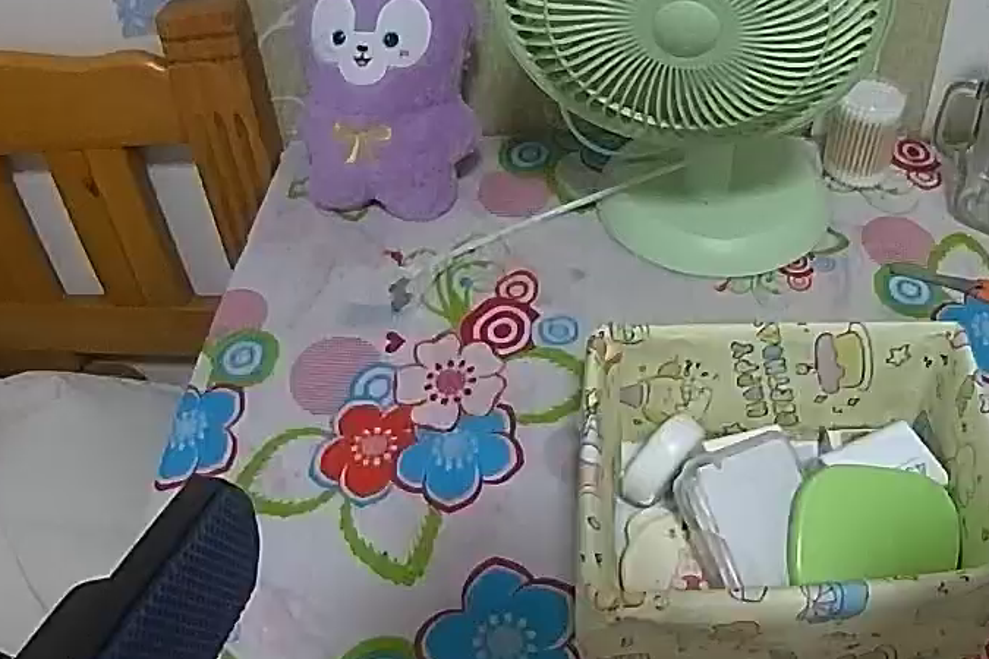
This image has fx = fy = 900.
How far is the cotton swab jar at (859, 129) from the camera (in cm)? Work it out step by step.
Actual size ~ 8.8 cm
Edges: (846, 186), (872, 79)
Apparent size = sqrt((872 - 846)**2 + (186 - 79)**2) = 110 px
Depth = focal length * actual size / apparent size = 900 * 8.8 / 110 = 72.0 cm
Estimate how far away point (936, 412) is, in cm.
45.6
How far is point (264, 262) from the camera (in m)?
0.629
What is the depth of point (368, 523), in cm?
46.8
